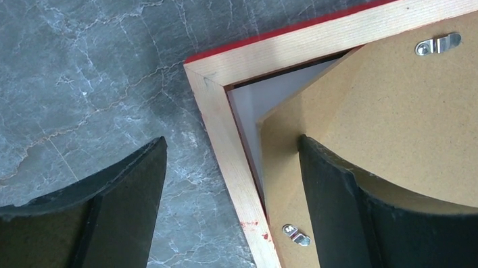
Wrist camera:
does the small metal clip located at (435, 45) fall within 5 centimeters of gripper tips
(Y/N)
N
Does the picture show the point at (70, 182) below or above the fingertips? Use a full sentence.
In the picture, the point at (70, 182) is below the fingertips.
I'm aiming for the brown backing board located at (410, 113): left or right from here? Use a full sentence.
Compared with the jaws, the brown backing board located at (410, 113) is off to the right.
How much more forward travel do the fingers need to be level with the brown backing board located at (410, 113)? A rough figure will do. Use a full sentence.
The approach-axis offset between the TCP and the brown backing board located at (410, 113) is 2 centimeters.
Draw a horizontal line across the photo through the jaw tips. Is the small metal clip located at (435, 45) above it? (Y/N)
Y.
